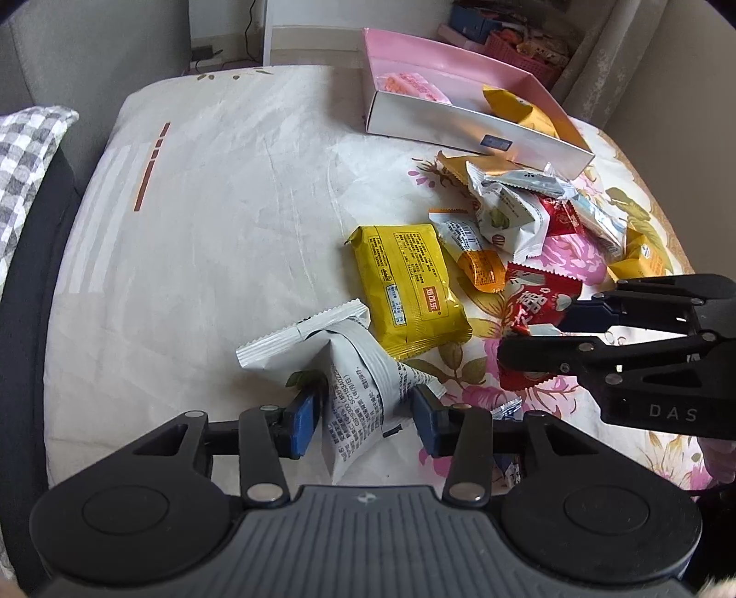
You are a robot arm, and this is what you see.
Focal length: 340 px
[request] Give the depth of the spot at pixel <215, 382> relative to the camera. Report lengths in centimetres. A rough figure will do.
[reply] 17
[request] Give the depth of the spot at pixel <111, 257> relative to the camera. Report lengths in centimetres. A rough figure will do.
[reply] 19
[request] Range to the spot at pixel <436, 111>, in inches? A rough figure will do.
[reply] 10
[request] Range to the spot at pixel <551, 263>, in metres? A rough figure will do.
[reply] 0.26
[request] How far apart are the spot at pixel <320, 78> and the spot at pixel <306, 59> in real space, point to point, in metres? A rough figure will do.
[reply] 0.84
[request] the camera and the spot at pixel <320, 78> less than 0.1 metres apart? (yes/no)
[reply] No
